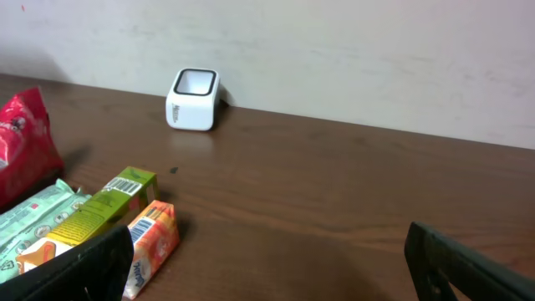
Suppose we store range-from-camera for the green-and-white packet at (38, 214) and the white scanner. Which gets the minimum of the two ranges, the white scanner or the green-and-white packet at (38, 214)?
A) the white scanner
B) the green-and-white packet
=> B) the green-and-white packet
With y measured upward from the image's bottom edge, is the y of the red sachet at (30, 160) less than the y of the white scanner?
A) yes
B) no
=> A) yes
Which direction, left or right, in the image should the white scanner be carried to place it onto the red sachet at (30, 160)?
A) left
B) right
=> A) left
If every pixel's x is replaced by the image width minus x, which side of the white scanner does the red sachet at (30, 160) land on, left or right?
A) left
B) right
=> B) right
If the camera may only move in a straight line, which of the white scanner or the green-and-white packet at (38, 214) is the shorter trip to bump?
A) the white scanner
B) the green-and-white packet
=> B) the green-and-white packet
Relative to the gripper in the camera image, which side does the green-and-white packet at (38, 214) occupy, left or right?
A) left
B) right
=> A) left
